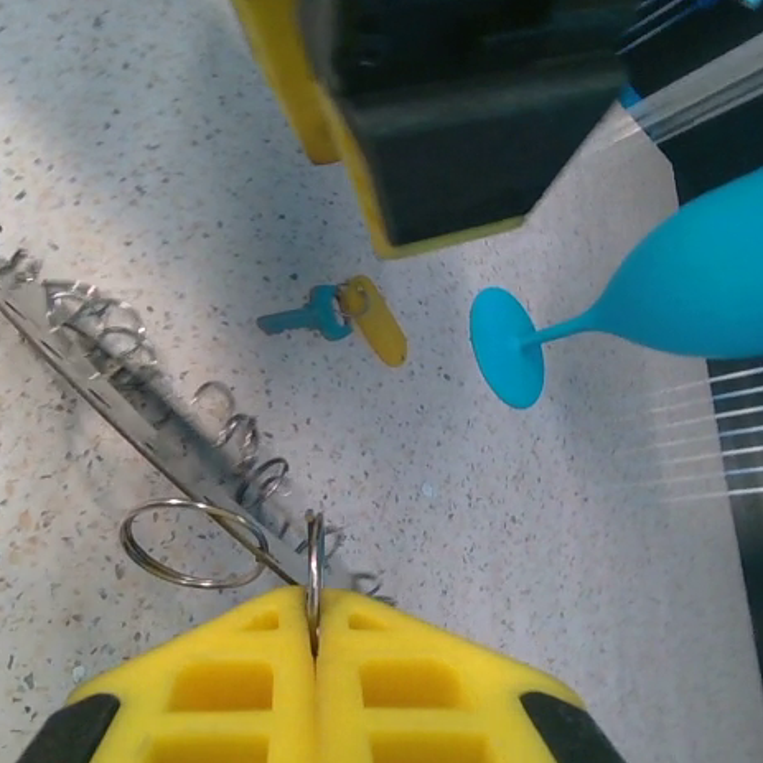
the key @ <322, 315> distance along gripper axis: 19.9 cm
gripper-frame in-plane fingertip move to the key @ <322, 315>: right 0.4 cm; down 2.6 cm
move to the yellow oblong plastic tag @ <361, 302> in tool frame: right 2.2 cm; down 2.5 cm; forward 21.3 cm
